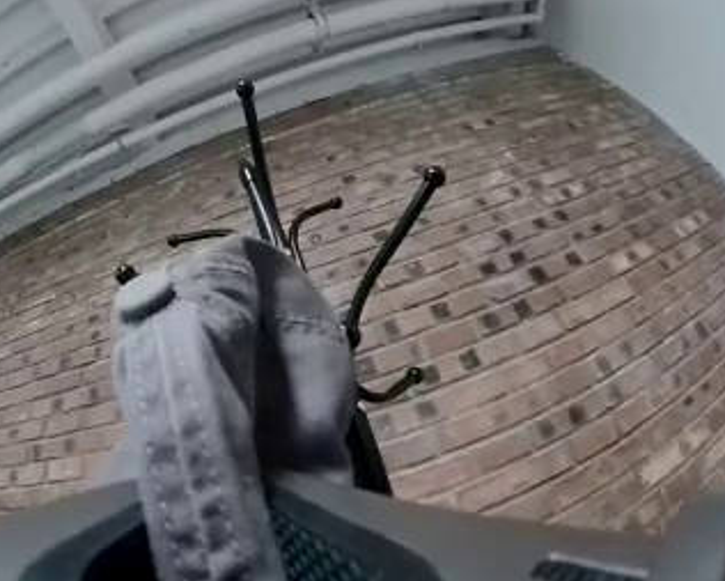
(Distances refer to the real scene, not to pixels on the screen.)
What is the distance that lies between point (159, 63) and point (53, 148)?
60.6cm

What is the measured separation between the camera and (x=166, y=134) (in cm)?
119.7

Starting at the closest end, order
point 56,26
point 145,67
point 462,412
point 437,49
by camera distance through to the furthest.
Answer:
point 462,412 → point 56,26 → point 145,67 → point 437,49

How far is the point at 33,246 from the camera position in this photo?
93.7cm

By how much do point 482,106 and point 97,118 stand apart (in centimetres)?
138.4

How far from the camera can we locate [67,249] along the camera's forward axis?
92.0cm

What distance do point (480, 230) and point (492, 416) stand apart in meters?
0.456

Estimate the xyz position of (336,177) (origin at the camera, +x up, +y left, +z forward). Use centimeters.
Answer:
(33.9, 6.7, 104.6)

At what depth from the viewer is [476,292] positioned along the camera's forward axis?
81.5 centimetres

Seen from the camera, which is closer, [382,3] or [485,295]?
[485,295]

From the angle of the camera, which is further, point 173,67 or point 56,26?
point 173,67

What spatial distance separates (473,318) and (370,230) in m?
0.331

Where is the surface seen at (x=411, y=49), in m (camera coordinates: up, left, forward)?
(1.022, -0.278, 1.417)

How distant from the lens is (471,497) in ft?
1.911

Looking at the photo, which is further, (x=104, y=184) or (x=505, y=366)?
(x=104, y=184)

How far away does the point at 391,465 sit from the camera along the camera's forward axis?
1.997 ft

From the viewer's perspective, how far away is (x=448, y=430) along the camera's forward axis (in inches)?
25.48

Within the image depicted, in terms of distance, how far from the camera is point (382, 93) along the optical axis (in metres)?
1.344

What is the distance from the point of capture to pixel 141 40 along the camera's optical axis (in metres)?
0.816

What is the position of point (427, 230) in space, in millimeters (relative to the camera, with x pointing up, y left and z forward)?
(148, -166, 916)

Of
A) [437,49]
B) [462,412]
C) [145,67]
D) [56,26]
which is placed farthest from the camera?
[437,49]

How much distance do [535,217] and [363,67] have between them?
0.952m

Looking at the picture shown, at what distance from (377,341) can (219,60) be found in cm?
105.6
